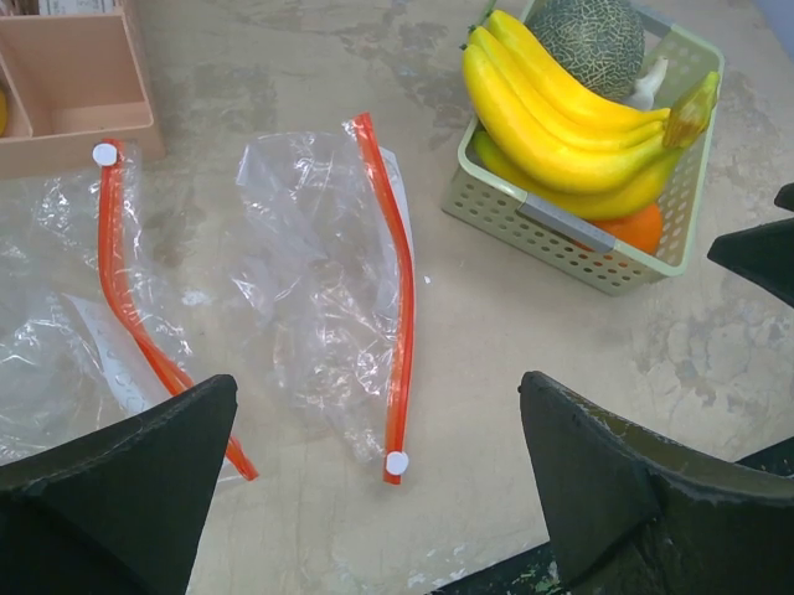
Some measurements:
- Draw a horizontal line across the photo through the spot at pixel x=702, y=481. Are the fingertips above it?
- Yes.
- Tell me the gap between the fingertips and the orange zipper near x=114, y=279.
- 24.9cm.
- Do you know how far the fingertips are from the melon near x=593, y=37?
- 40.1cm.
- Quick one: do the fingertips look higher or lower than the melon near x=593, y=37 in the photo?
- Lower.
